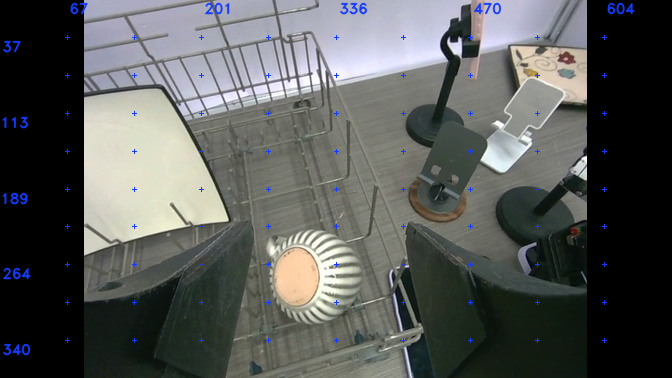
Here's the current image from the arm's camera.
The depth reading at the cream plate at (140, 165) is 35.8 centimeters.
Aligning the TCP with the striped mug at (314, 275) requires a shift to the left.
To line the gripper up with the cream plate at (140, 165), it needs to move 22.5 centimeters left.
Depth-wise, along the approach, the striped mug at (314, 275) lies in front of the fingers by 5.0 centimeters.
